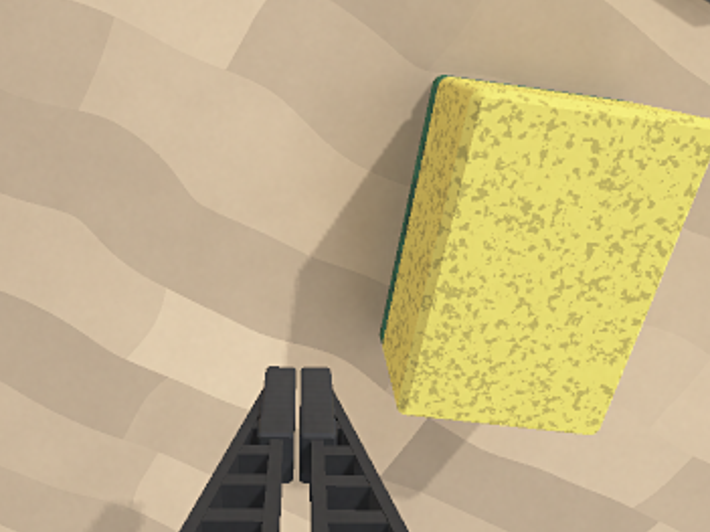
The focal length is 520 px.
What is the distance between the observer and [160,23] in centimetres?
13.3

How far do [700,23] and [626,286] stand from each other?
0.260 feet

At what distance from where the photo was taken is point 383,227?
16.5 cm

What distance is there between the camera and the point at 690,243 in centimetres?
17.7

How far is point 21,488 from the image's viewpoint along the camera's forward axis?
0.20m

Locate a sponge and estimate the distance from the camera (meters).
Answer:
[533,249], 0.129 meters

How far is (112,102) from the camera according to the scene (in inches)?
5.53

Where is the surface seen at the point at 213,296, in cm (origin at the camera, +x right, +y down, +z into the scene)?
(-4.8, 1.0, 17.0)

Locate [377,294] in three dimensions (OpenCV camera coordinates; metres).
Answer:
(0.007, 0.009, 0.175)

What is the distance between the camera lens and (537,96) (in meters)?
0.11

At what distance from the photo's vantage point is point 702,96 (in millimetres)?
156

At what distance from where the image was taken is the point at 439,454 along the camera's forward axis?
0.677ft
